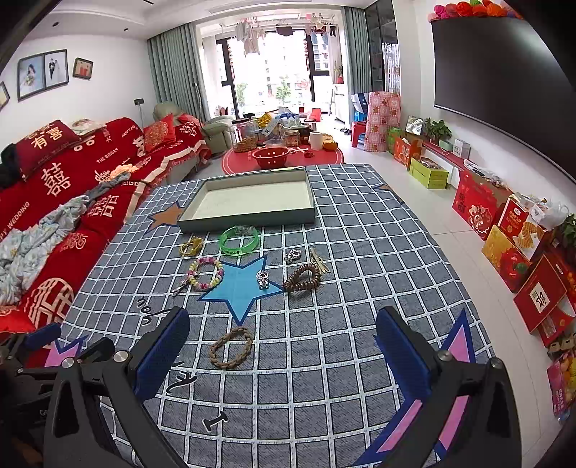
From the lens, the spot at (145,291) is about 333 mm away.
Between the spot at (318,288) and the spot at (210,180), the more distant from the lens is the spot at (210,180).
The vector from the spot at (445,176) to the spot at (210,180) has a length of 1952 mm.
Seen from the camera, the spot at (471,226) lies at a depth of 1178 mm.
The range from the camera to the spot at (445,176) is 1516 mm.
